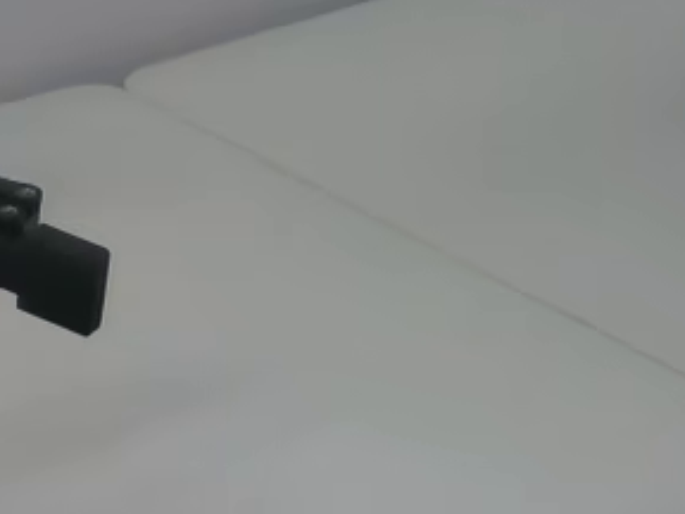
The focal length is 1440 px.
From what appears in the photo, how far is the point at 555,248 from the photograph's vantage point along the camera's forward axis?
2.083ft

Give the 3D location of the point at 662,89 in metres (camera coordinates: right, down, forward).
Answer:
(0.178, -0.093, 0.805)

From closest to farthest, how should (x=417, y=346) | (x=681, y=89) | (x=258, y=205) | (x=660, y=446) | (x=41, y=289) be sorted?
(x=41, y=289) < (x=660, y=446) < (x=417, y=346) < (x=258, y=205) < (x=681, y=89)

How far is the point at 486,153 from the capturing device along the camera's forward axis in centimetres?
74.1

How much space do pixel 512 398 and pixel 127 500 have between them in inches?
5.68

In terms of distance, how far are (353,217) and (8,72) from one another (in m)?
0.32

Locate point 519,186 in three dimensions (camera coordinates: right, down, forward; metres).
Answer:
(0.086, -0.034, 0.700)

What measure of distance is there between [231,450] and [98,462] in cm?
4.7

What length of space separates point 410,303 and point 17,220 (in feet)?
0.79

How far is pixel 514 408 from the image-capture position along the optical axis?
520 mm

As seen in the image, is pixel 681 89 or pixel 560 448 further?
pixel 681 89

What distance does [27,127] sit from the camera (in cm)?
82.2

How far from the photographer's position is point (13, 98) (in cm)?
90.6

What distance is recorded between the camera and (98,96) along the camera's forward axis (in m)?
0.86

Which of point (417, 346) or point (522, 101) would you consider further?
point (522, 101)

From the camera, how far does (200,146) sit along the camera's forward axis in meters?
0.78

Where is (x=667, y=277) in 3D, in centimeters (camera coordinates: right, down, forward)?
(13.6, 0.9, 60.4)

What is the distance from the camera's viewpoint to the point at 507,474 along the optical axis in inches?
19.01

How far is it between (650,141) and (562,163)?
0.170ft

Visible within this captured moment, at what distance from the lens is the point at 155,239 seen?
2.206ft

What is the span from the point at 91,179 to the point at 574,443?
34.1 cm

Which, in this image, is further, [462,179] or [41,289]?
[462,179]

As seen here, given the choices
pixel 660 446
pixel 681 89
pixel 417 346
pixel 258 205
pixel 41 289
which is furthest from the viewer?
pixel 681 89
